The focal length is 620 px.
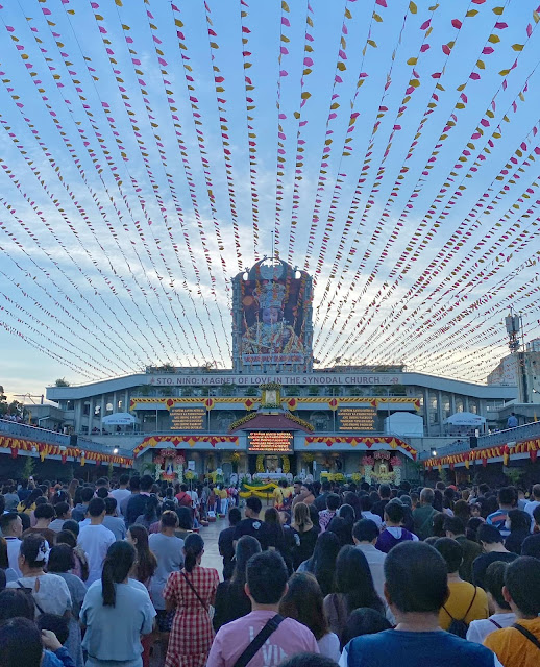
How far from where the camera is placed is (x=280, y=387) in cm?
4566

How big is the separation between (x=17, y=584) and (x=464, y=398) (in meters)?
50.7

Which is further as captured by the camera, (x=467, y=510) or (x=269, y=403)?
(x=269, y=403)

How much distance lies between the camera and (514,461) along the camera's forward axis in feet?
86.3

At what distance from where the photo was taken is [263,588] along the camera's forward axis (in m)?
3.08

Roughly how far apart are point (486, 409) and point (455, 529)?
48970 millimetres

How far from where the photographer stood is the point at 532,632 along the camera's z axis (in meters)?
2.80

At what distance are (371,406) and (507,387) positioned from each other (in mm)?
13505

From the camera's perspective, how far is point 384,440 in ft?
135

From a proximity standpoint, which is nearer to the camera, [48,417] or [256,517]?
[256,517]

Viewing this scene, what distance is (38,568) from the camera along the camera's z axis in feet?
13.8

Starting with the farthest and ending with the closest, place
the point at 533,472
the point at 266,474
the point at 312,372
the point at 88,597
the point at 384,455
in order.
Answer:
the point at 312,372 > the point at 384,455 > the point at 266,474 > the point at 533,472 > the point at 88,597

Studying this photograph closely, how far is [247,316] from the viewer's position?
54.7 meters

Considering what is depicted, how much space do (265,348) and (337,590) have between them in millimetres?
49614

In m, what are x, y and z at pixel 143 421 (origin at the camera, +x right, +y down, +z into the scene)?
(-10.17, 7.07, 50.12)

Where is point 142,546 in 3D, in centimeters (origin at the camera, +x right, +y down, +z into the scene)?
(-112, 187, 549)

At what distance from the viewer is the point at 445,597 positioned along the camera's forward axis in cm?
229

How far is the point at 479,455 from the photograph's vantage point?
2741cm

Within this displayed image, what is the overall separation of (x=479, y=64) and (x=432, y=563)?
8542mm

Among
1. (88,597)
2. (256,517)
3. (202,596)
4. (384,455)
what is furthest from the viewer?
(384,455)

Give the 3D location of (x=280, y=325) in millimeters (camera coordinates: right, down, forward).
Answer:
(939, -671, 53562)

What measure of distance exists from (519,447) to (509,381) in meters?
47.7

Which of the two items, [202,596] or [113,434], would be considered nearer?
[202,596]
